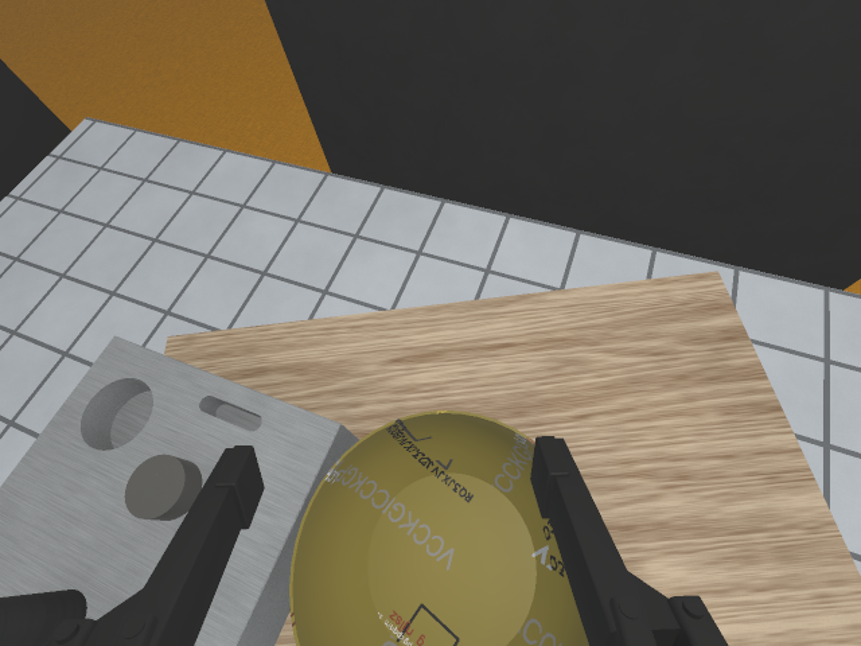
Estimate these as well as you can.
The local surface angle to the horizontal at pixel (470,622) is 0 degrees.
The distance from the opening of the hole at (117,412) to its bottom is 0.8 inches.
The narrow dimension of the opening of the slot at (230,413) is 0.3 inches.
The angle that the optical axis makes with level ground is 63 degrees.
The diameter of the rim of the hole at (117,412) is 1.4 inches.
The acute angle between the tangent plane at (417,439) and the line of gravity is 21 degrees.
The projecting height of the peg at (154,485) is 0.5 inches.
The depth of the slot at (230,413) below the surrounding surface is 0.6 inches.
